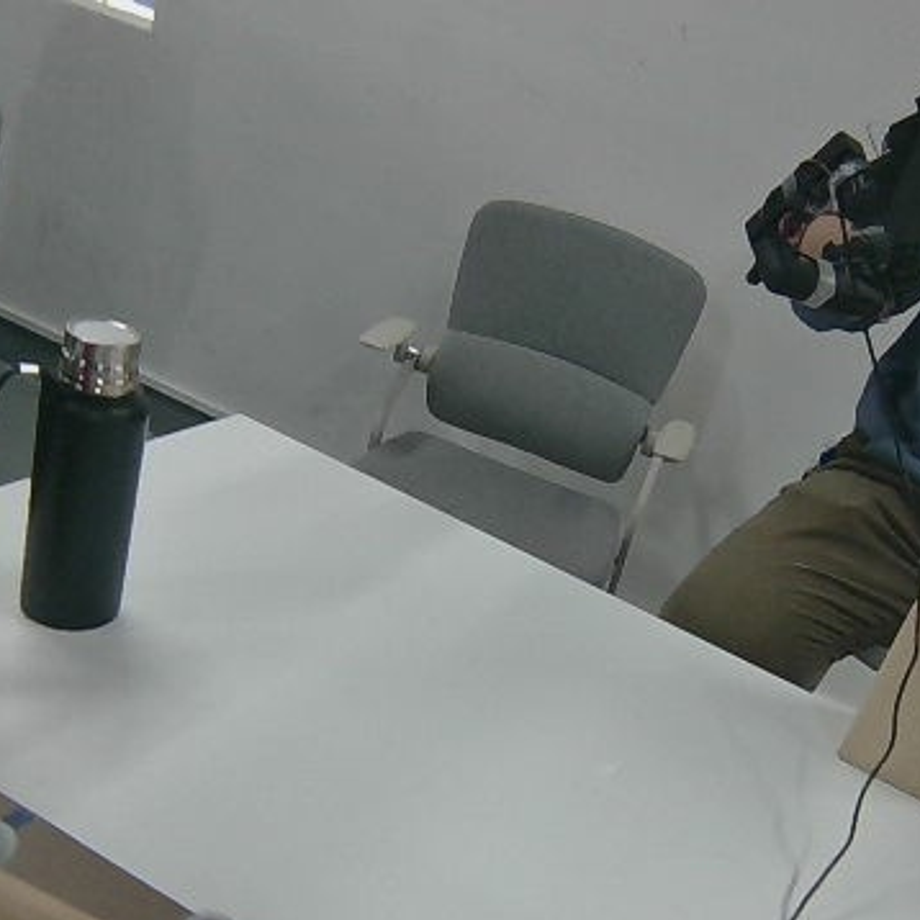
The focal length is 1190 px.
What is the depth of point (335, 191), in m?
2.486
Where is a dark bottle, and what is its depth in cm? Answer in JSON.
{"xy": [93, 412], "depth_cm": 79.6}
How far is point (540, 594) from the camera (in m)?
1.163
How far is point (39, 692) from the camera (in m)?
0.815
